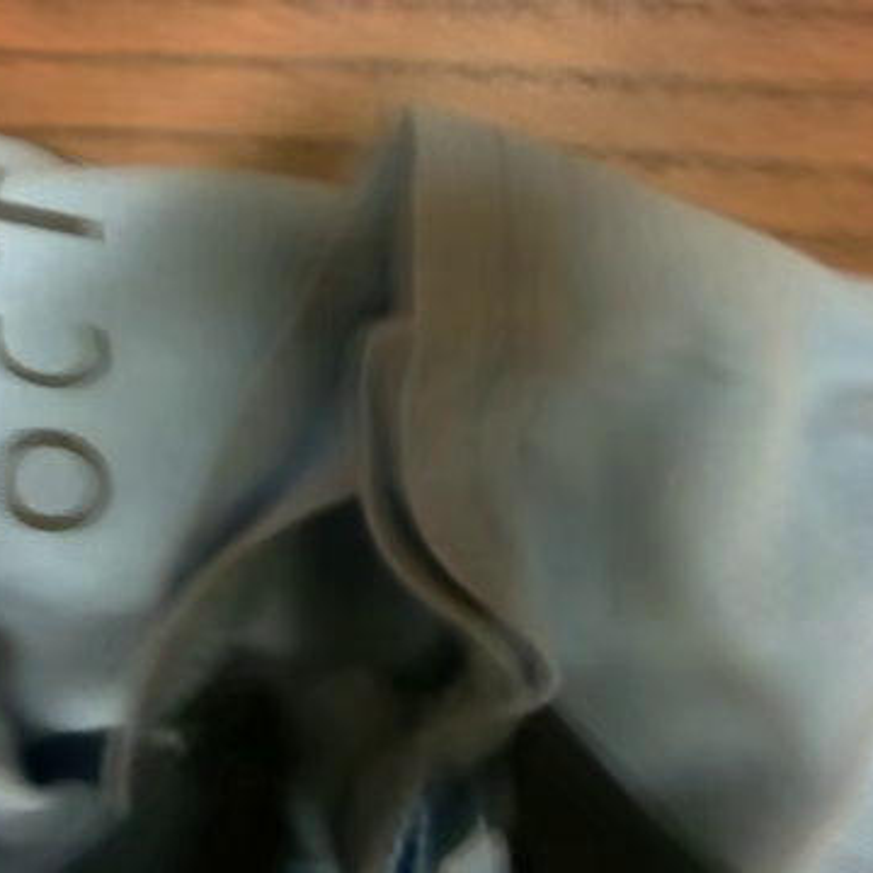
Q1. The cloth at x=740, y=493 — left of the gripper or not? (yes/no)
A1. No

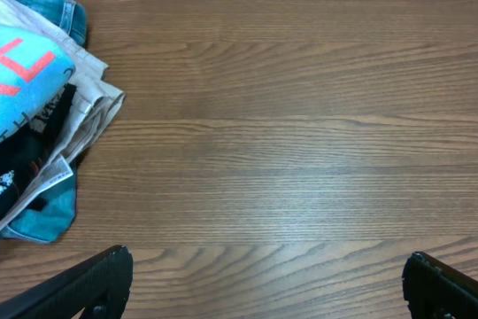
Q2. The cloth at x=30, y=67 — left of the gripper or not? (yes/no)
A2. Yes

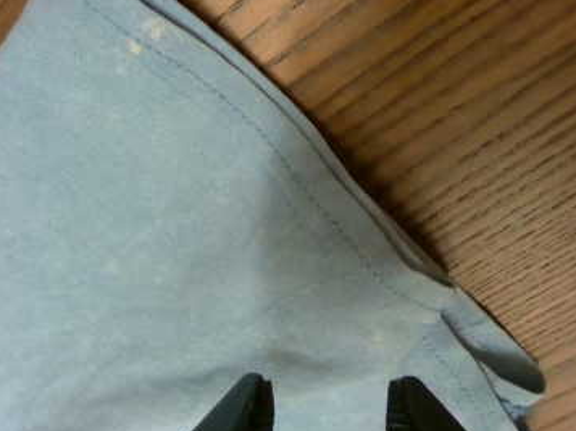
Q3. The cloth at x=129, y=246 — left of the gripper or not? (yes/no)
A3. Yes

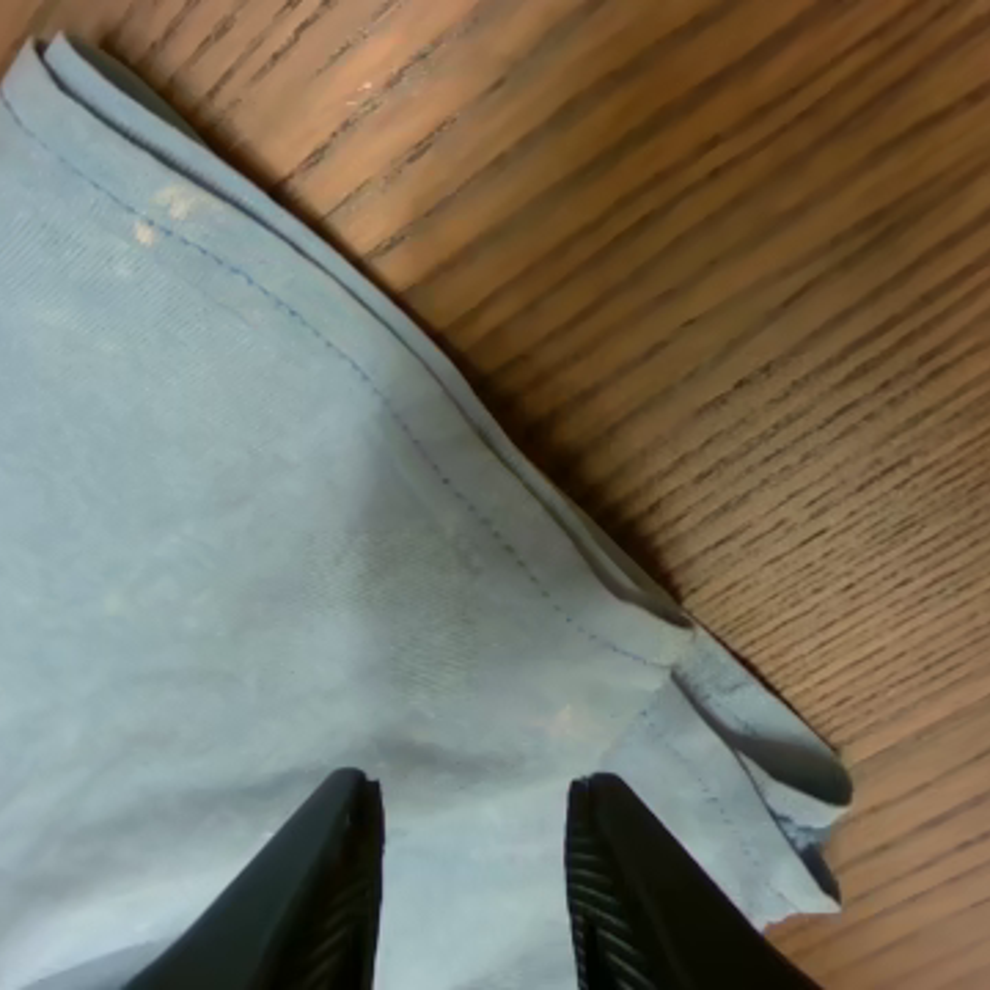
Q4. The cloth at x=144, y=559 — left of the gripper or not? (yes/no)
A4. Yes

